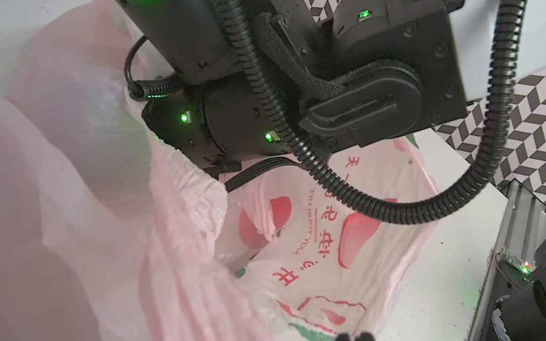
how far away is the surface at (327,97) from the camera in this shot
The image puts the surface at (327,97) at a depth of 0.163 meters.

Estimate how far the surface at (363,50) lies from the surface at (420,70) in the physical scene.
Measured point to point, the surface at (420,70) and the surface at (363,50) are 0.027 meters apart.

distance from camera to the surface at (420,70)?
The distance between the lens and the surface at (420,70) is 0.148 meters.

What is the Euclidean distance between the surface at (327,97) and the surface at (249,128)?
A string stretched from the surface at (327,97) to the surface at (249,128) would measure 0.058 meters.

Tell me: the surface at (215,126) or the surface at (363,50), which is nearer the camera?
Comparing the surface at (215,126) with the surface at (363,50), the nearer to the camera is the surface at (363,50).

